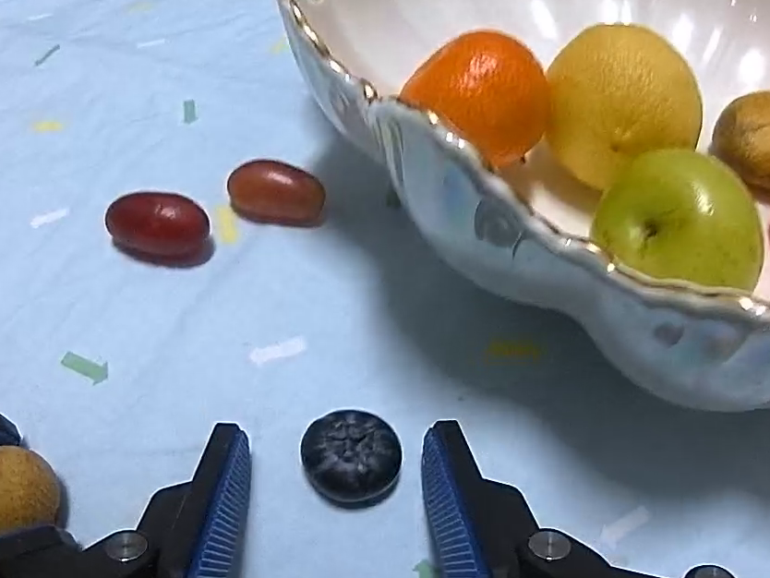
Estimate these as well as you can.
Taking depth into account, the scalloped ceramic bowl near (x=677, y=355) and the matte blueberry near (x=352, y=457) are 6.8 cm apart.
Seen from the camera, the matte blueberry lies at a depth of 11.7 cm.
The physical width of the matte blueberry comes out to 2.2 cm.
